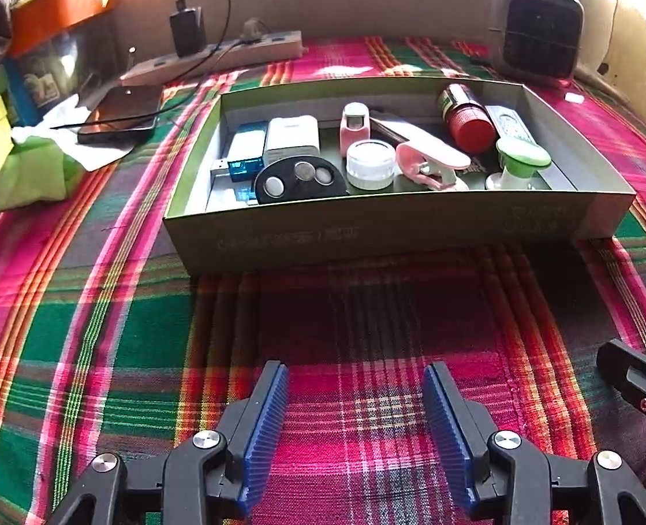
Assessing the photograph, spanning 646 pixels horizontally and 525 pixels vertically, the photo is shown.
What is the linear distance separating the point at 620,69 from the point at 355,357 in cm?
71.2

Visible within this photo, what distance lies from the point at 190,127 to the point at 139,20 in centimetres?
44.4

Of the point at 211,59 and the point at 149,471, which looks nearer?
the point at 149,471

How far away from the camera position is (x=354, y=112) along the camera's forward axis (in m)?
0.215

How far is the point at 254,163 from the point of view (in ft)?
0.654

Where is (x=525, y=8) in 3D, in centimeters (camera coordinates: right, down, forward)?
(22.1, -29.6, 28.1)

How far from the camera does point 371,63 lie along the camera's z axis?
1.221ft

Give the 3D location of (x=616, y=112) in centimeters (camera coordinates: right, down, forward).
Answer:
(37.3, -20.3, 31.3)

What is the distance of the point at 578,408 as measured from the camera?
0.339 ft

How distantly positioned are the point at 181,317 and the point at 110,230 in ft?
0.320

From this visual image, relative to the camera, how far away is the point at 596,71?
0.408 m

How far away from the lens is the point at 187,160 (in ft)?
0.551

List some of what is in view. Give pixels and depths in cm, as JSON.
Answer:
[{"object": "cloth", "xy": [66, 338], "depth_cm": 14.4}, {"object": "green tray", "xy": [389, 234], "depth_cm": 14.9}]

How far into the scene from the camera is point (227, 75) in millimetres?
376

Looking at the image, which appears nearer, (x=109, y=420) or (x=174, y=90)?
(x=109, y=420)

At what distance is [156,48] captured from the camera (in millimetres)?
514

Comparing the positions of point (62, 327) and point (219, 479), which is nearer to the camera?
point (219, 479)

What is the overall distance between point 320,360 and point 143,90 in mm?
382
